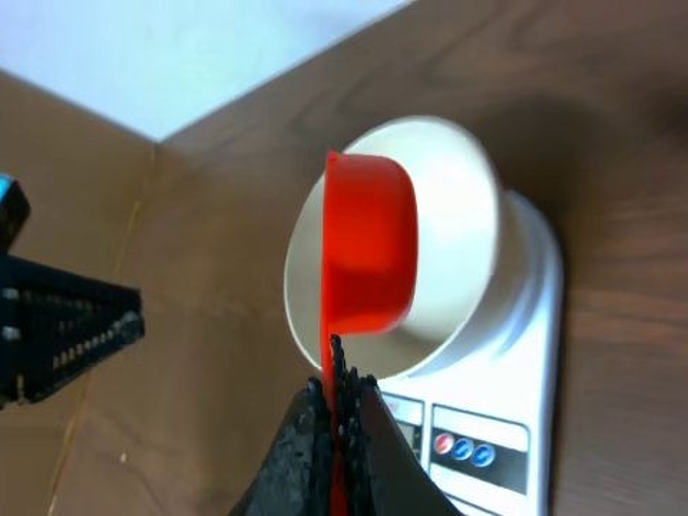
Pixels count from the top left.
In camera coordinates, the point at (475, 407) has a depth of thirty centimetres.
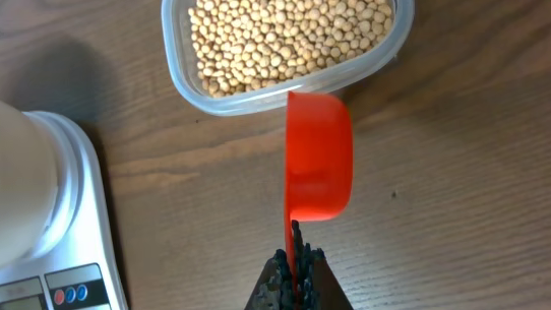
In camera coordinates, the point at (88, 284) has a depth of thirty centimetres.
